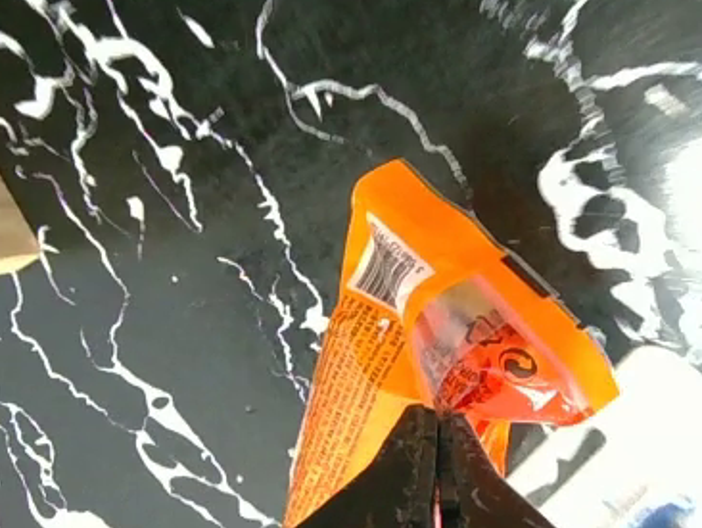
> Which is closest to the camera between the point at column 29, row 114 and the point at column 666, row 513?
The point at column 666, row 513
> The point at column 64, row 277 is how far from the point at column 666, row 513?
21.2cm
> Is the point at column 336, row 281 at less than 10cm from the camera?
No
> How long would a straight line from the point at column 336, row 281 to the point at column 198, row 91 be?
7.3cm
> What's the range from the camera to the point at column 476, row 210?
22.0cm
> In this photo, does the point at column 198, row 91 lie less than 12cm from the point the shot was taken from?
No
